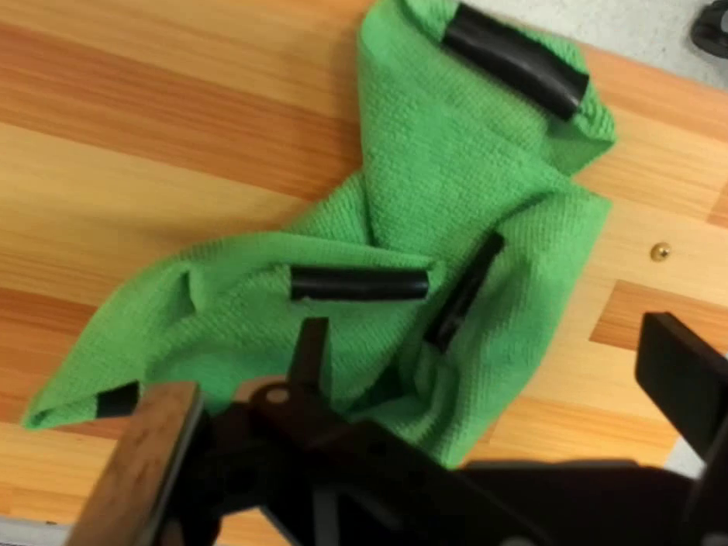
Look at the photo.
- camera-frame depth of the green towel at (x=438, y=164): 196 mm
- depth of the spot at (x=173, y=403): 112 mm
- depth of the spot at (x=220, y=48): 197 mm
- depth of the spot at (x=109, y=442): 252 mm
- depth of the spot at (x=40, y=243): 220 mm
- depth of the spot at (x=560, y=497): 87 mm
